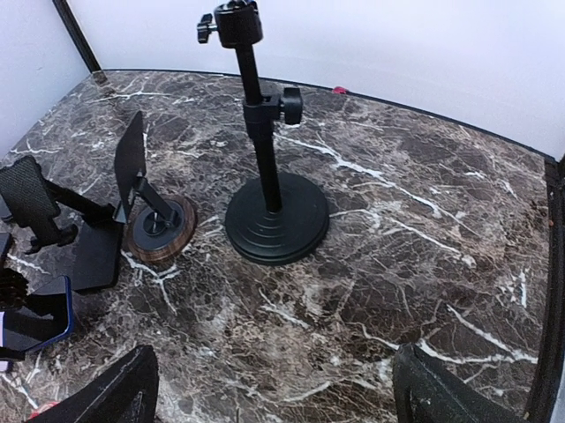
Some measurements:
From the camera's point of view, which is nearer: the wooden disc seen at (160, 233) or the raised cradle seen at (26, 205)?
The raised cradle
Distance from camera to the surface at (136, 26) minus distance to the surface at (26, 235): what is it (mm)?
186 mm
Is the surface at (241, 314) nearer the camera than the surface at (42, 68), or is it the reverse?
The surface at (241, 314)
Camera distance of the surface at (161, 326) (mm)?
277 mm
